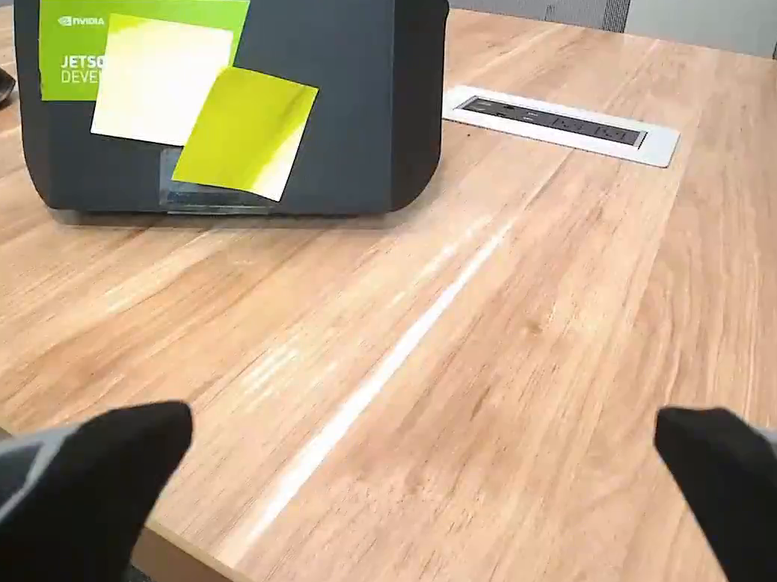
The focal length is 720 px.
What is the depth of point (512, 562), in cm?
26.0
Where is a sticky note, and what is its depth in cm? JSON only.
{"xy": [254, 115], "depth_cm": 45.3}
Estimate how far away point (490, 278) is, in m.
0.446
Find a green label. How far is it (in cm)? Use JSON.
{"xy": [68, 22], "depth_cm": 43.6}
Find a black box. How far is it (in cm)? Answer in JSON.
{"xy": [334, 28], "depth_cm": 45.2}
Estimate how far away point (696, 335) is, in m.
0.403
